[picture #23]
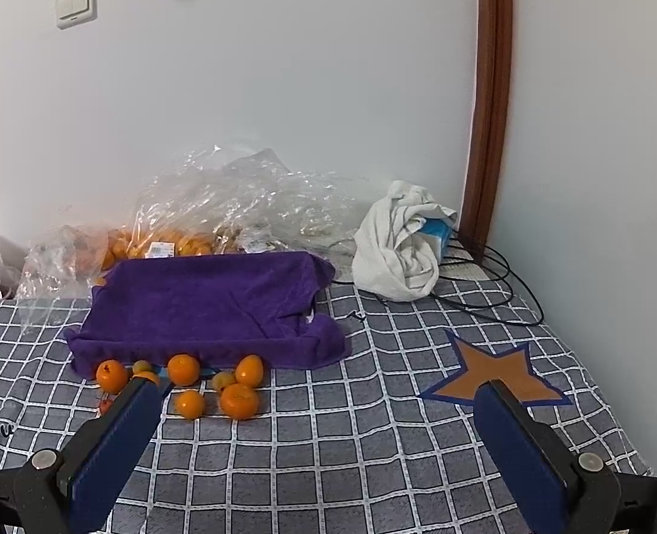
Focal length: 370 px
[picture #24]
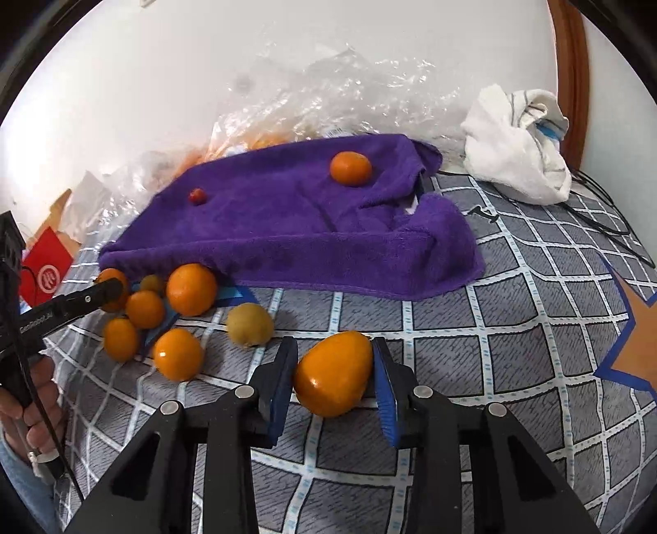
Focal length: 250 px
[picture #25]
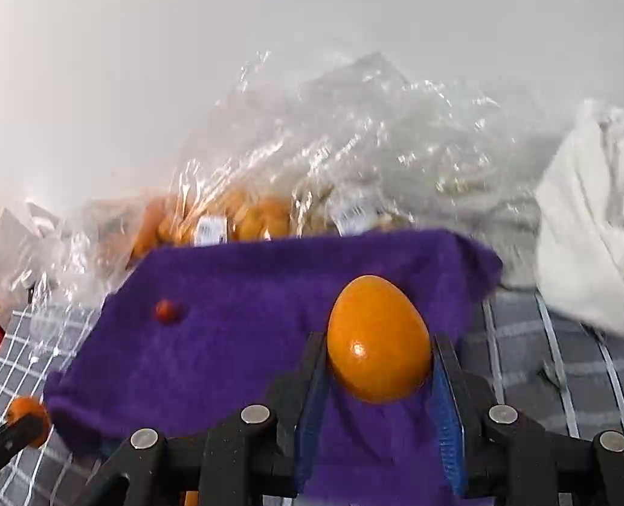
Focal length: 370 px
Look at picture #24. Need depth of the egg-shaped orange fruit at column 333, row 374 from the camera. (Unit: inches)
3.8
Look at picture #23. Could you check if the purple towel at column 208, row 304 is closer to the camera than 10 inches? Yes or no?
No
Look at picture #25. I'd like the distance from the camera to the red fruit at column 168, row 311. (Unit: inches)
13.4
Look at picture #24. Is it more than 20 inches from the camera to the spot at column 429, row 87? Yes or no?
No
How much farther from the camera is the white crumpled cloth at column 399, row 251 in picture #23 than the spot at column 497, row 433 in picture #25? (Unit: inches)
19.4
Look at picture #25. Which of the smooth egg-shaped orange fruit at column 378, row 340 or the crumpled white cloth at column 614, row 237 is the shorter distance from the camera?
smooth egg-shaped orange fruit
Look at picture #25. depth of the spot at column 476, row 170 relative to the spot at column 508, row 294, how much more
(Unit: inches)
3.4
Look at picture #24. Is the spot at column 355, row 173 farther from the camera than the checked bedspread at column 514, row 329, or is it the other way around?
spot at column 355, row 173
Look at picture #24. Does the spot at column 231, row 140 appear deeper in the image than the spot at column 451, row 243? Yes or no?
Yes
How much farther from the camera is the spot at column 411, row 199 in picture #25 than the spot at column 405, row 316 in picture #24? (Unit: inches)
8.2
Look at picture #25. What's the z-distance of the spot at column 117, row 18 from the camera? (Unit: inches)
15.6
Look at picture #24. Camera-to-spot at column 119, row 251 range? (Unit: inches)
7.4
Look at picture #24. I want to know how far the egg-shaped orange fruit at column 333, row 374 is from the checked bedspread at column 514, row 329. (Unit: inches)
4.1
